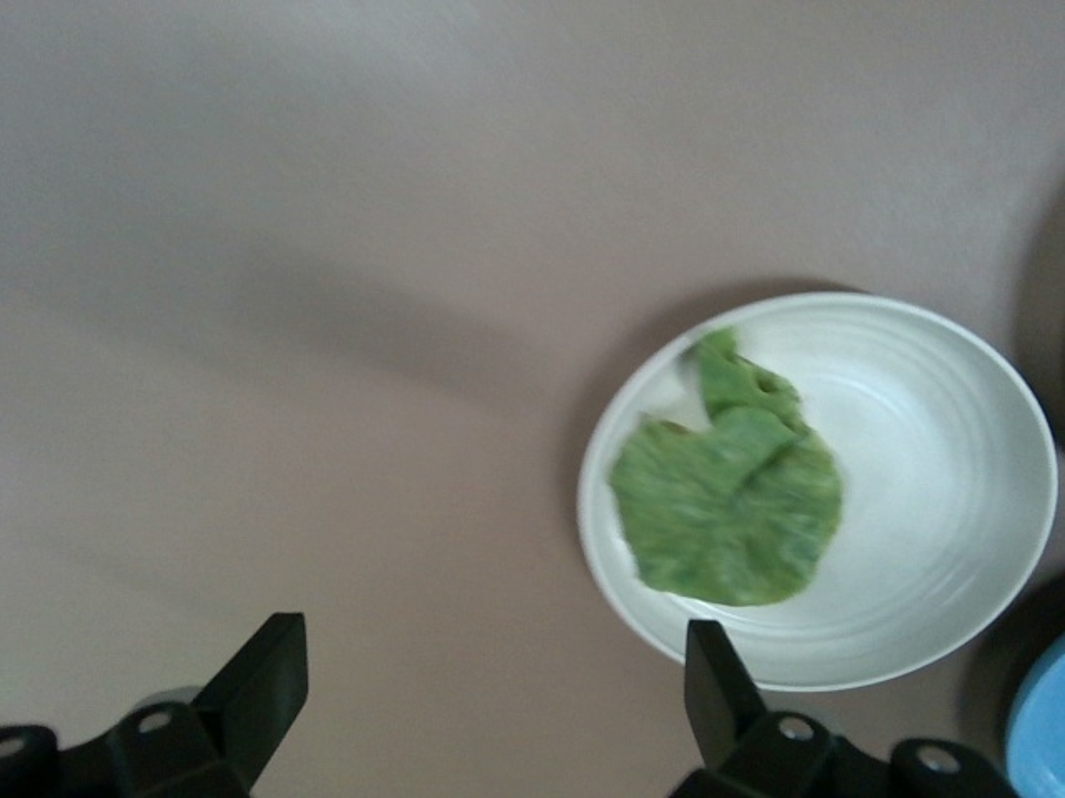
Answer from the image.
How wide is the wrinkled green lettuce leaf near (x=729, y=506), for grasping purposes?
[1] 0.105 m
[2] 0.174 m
1
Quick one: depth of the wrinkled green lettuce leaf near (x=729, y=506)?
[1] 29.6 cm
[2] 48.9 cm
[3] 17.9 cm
1
